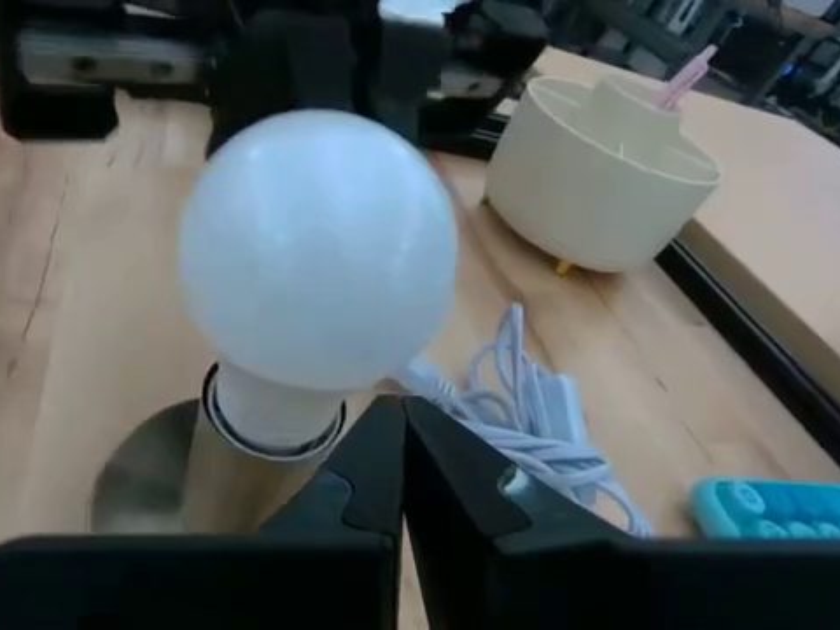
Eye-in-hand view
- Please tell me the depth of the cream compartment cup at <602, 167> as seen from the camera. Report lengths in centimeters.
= 36.1
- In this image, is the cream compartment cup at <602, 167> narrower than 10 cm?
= No.
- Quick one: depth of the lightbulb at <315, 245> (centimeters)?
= 10.3
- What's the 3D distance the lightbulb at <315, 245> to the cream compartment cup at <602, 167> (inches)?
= 12.6
